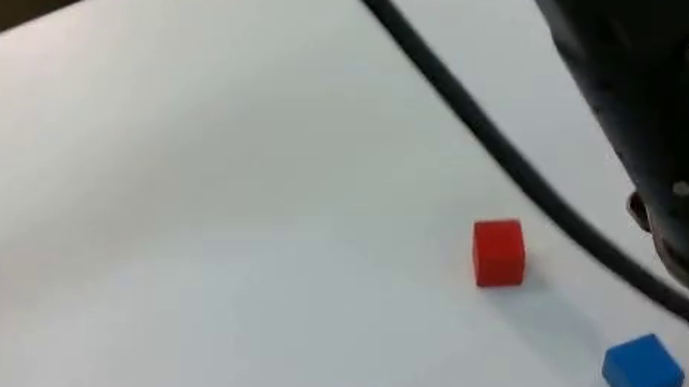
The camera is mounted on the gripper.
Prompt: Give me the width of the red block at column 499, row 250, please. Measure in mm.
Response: about 30 millimeters

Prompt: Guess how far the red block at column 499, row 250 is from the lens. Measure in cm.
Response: about 54.6 centimeters

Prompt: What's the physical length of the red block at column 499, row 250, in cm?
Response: about 4.2 centimeters

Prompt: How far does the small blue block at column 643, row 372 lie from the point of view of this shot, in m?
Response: about 0.486 meters

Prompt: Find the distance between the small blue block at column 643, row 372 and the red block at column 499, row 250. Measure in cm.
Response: about 10.9 centimeters

